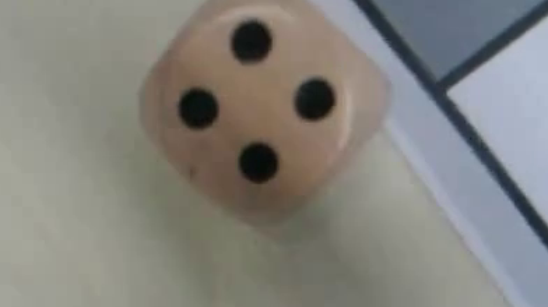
the die grasp width (centimeters) ... 3.0
depth to the numbered board (centimeters) ... 11.6
the die depth from viewpoint (centimeters) ... 9.7
